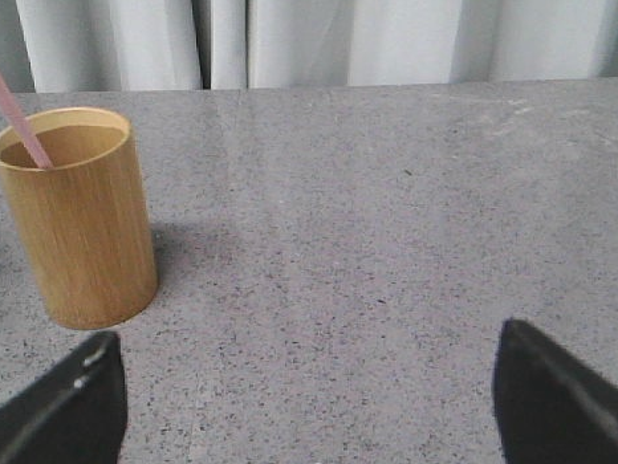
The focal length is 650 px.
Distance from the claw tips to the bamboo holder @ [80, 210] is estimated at 30.4 cm.
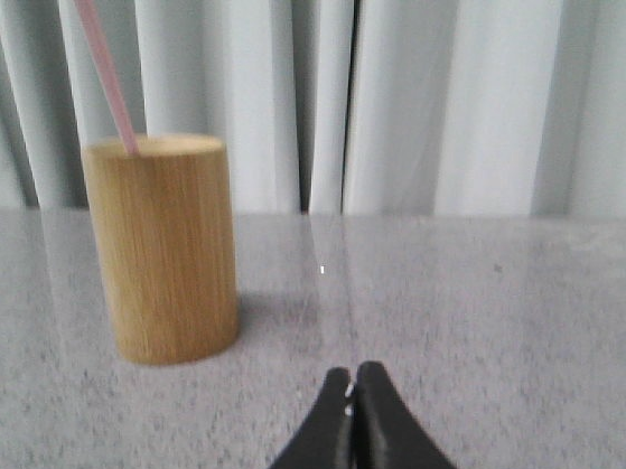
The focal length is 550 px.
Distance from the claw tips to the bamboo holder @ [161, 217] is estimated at 23.2 cm.
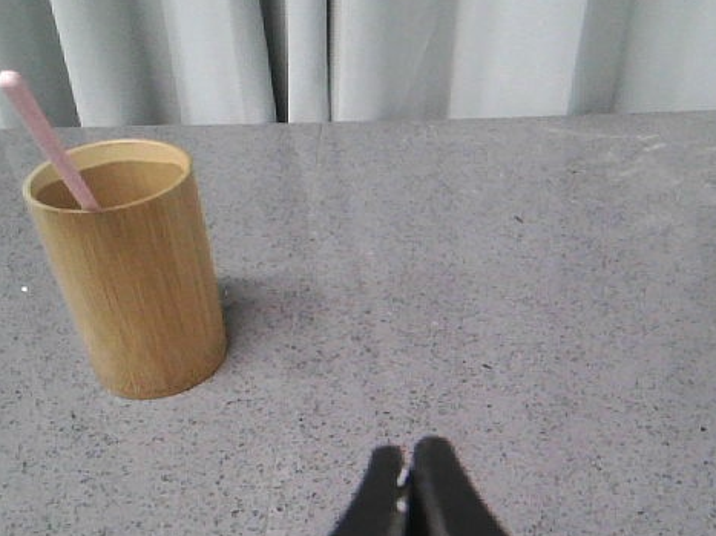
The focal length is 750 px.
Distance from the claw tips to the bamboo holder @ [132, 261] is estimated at 30.5 cm.
